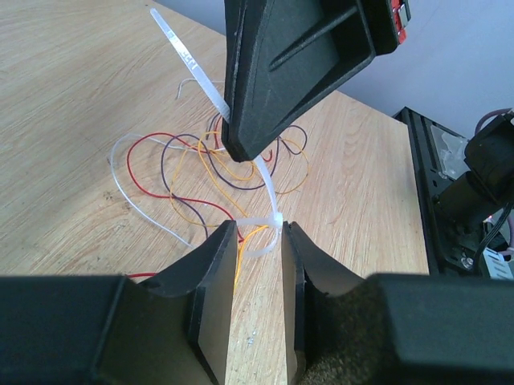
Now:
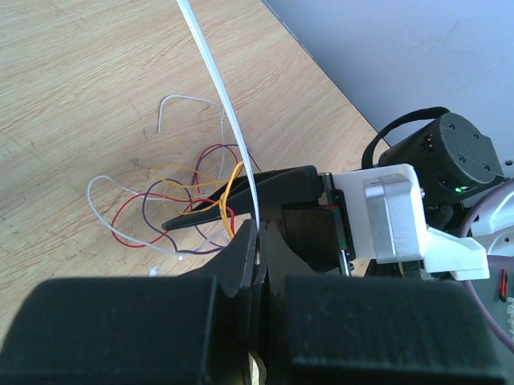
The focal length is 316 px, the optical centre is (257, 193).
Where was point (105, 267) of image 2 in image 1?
hidden
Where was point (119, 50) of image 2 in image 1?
[55, 91]
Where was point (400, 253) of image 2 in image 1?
moved
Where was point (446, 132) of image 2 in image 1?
moved
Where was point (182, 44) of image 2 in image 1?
[126, 71]
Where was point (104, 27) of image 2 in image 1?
[32, 73]
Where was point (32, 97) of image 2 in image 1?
out of view
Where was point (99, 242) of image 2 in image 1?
hidden
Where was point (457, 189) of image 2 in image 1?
moved
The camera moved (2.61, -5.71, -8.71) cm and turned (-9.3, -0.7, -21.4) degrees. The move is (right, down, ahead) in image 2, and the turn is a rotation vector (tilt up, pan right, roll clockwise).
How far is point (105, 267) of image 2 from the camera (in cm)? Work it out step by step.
In image 1: hidden, so can't triangulate
Estimated depth ~ 31.6 cm
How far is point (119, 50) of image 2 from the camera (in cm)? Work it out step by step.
In image 1: (55, 91)
Lens distortion: small
Corrected for the turn = (55, 91) rotated by (9.3, 0.7, 21.4) degrees = (108, -41)
Disparity in y = -41 - 50 = -91 px
Pixels from centre = -41 - 193 = -234 px
Depth = (focal length * move down - pixels from centre * move ahead) / disparity = (316 * (-5.71) - (-234) * (-8.71)) / (-91) = (-1804.36 - 2038.14) / (-91) = -3842.5 / (-91) = 42.2 cm
